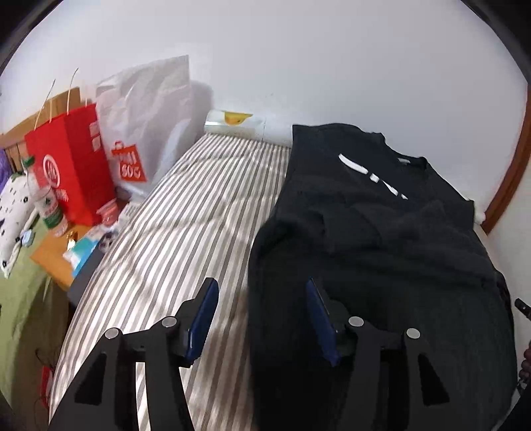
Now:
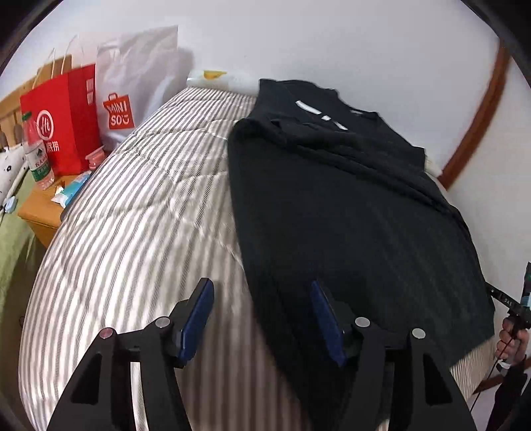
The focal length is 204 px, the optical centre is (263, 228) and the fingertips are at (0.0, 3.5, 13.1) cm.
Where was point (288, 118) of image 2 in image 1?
[331, 200]
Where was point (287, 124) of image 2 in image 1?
[333, 218]
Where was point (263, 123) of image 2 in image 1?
[300, 222]
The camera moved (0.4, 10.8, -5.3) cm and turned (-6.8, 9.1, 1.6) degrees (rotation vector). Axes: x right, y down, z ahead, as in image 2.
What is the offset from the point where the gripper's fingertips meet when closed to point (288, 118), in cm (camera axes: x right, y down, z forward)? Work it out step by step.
Match in image 1: (331, 200)
Lens distortion: too large to triangulate
Estimated depth ≈ 29.1 cm
Right of the camera ≈ 4.0 cm
Down from the camera ≈ -17.5 cm
Offset = (right, down, depth) - fingertips = (4.0, -17.5, 29.1) - (0.0, 3.5, 13.1) = (4.0, -21.0, 16.0) cm
Would closing now pinch that exact spot? no
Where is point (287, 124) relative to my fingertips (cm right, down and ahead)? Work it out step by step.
Match in image 1: (333, 218)
Lens distortion: too large to triangulate
Estimated depth ≈ 25.2 cm
Right of the camera ≈ 3.3 cm
Down from the camera ≈ -14.3 cm
Offset = (right, down, depth) - fingertips = (3.3, -14.3, 25.2) - (0.0, 3.5, 13.1) = (3.3, -17.8, 12.1) cm
Would closing now pinch that exact spot? no
